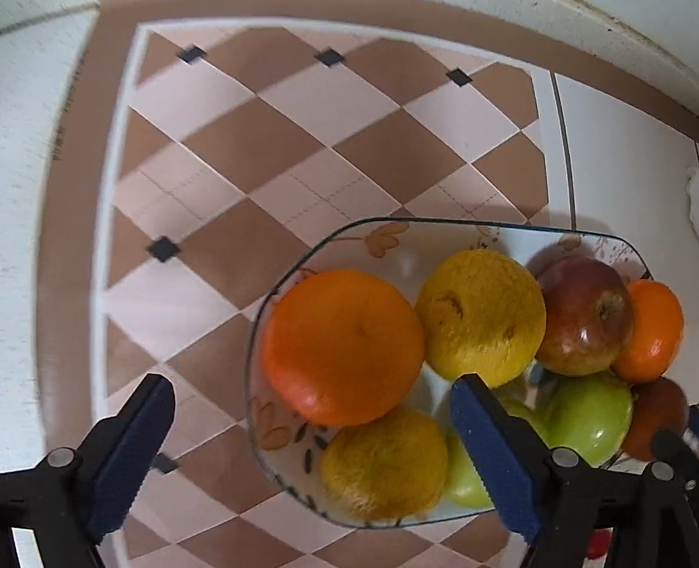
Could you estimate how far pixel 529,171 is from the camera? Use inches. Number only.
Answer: 8.5
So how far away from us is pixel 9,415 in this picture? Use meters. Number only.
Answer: 0.159
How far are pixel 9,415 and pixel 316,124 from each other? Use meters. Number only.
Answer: 0.260
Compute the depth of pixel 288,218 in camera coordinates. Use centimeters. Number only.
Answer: 19.1
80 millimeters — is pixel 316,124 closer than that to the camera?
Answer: no
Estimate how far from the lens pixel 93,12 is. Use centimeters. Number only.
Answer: 16.9
